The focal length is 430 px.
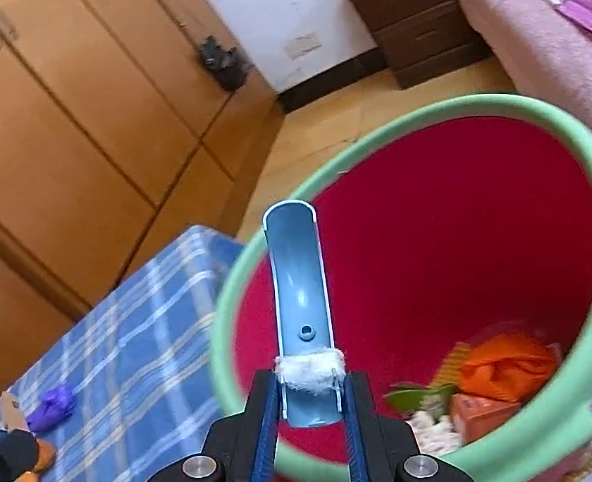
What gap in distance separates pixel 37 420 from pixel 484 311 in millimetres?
454

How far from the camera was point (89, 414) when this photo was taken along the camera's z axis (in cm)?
33.8

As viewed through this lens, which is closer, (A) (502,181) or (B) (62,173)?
(A) (502,181)

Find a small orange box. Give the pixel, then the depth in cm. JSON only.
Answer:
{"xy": [486, 415], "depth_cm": 31.1}

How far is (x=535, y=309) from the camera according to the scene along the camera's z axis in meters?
0.341

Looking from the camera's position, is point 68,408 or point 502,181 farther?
point 68,408

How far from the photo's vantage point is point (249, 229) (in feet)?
5.276

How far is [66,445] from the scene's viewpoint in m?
0.325

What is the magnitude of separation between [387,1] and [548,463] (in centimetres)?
171.8

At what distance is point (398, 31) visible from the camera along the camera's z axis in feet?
5.136

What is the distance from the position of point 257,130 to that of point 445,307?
1.696 meters

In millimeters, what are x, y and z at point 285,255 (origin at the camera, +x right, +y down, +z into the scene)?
(-4, 5, 147)

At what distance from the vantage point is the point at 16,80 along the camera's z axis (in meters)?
0.930

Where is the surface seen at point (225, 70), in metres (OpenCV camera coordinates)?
(-0.301, -0.725, 1.743)

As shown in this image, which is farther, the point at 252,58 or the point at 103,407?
the point at 252,58

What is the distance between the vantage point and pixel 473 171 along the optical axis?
28.3cm

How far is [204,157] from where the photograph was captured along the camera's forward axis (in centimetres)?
155.5

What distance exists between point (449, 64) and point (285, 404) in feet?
5.908
